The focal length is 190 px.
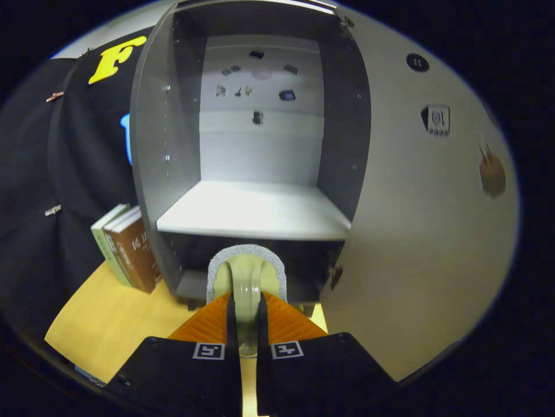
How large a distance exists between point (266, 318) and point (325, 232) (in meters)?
0.217

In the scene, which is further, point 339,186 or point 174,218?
point 339,186

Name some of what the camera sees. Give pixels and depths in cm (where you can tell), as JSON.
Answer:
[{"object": "pale shelf", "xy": [254, 214], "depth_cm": 33.1}, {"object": "wooden table", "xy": [115, 318], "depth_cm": 27.6}, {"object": "back panel", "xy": [260, 139], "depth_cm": 48.0}, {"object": "central ridge handle", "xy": [247, 278]}]

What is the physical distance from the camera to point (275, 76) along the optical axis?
15.88 inches

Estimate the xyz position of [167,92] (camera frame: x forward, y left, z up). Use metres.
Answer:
(0.239, 0.185, 0.248)

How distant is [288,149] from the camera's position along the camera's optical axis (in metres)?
0.499

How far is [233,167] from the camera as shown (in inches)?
20.11

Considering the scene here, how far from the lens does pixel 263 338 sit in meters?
0.076

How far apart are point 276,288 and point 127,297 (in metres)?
0.524

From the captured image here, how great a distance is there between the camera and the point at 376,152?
0.767ft

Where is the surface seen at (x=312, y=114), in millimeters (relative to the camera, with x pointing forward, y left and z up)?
(457, -106, 294)

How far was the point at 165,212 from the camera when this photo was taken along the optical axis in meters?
0.297

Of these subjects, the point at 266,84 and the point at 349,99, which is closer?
the point at 349,99

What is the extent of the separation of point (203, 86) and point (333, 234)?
1.757 ft

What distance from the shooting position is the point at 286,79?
40.9 centimetres

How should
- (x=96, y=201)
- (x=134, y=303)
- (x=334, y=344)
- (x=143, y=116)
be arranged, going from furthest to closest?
(x=96, y=201)
(x=134, y=303)
(x=143, y=116)
(x=334, y=344)

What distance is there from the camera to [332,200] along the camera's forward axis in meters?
0.424

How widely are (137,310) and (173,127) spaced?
534mm
